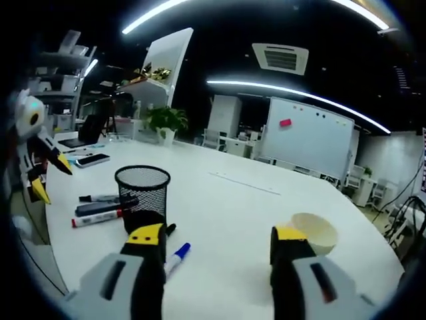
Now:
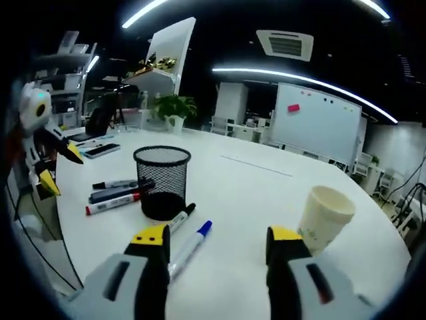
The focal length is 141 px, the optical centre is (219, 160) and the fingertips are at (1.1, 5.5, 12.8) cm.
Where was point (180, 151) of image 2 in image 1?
[161, 172]
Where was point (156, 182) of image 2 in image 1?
[139, 200]
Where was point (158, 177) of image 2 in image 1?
[139, 198]
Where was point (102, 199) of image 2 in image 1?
[87, 212]
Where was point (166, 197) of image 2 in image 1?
[148, 215]
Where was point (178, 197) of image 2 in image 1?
[159, 215]
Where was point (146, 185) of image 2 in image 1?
[130, 201]
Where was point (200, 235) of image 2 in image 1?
[177, 256]
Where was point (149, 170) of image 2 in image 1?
[130, 191]
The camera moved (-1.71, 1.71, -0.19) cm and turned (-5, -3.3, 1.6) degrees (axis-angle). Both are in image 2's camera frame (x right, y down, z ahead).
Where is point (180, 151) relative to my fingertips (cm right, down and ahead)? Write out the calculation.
In image 1: (161, 172)
Lens distortion: small
With the camera's turn undone = (161, 172) rotated by (5, 3.3, -1.6) degrees = (171, 161)
Disparity in y = 161 - 151 = 10 px
Pixels from centre = 161 - 160 = 1 px
Depth = (focal length * move down - pixels from centre * move ahead) / disparity = (141 * 1.71 - 1 * (-0.19)) / 10 = (241.11 - (-0.19)) / 10 = 241.3 / 10 = 24.1 cm
Right of the camera = (x - centre x) * depth / focal length = (180 - 219) * 24.1 / 141 = -6.7 cm
Down from the camera = (y - centre y) * depth / focal length = (151 - 160) * 24.1 / 141 = -1.5 cm
Offset = (right, down, depth) - fingertips = (-6.7, -1.5, 24.1) - (1.1, 5.5, 12.8) = (-7.8, -7.0, 11.3) cm
Between the fingers? no
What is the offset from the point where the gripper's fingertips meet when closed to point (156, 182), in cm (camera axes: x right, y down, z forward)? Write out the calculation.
In image 1: (139, 200)
Lens distortion: too large to triangulate
Depth ~ 16.8 cm
Right of the camera ~ -8.1 cm
Down from the camera ~ 2.9 cm
Offset = (right, down, depth) - fingertips = (-8.1, 2.9, 16.8) - (1.1, 5.5, 12.8) = (-9.2, -2.6, 4.0) cm
Between the fingers? no
